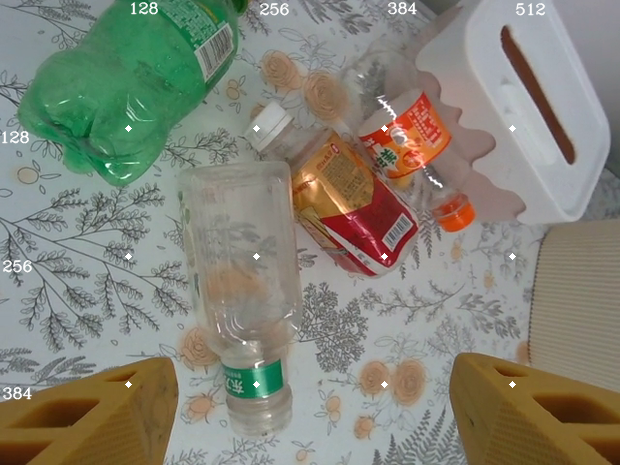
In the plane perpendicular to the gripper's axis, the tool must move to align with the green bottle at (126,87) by 84 mm left and 58 mm up.
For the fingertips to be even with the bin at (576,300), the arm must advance 256 mm.
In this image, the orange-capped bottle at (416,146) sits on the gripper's right.
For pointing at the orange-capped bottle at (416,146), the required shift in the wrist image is up.
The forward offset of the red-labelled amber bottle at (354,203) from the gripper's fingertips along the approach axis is 152 mm.
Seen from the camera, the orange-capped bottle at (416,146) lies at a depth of 270 mm.
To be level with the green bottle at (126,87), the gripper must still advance 111 mm.
